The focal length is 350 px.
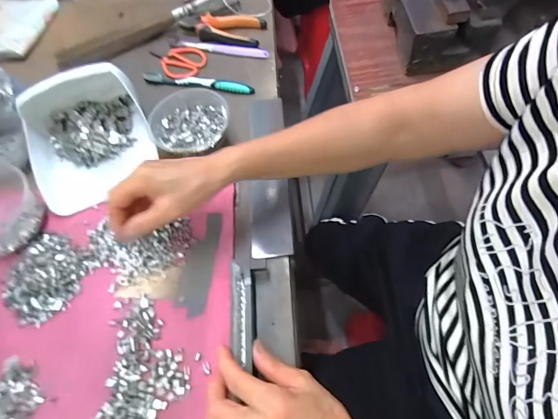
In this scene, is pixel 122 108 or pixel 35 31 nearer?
pixel 122 108

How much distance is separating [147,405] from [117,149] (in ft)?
1.069

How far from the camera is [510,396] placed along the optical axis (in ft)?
0.821

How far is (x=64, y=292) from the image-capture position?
0.404 meters

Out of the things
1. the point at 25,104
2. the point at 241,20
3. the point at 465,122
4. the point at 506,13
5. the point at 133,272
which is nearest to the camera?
the point at 465,122

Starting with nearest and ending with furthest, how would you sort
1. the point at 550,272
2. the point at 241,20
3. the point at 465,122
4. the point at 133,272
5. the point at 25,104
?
the point at 550,272 → the point at 465,122 → the point at 133,272 → the point at 25,104 → the point at 241,20

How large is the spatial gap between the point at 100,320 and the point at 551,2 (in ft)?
2.407

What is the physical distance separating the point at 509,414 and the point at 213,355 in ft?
0.836

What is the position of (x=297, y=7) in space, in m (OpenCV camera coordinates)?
(0.063, -0.672, 1.140)

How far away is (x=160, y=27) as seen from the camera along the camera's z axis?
614 mm

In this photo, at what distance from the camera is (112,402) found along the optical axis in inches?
13.70

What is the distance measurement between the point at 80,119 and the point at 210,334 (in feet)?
1.166

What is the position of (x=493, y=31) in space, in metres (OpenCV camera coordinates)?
(0.319, -0.266, 0.503)

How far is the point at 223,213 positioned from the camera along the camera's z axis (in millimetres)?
430

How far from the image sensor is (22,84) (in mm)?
558

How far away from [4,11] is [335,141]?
28.39 inches

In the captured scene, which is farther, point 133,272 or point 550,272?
point 133,272

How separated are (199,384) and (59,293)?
0.191 metres

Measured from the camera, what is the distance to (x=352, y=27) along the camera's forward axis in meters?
0.642

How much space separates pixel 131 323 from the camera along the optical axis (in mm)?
381

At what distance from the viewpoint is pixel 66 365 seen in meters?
0.373

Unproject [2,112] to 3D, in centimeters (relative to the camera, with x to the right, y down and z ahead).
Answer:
(-41.1, -14.6, 53.2)

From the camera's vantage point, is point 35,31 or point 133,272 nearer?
point 133,272
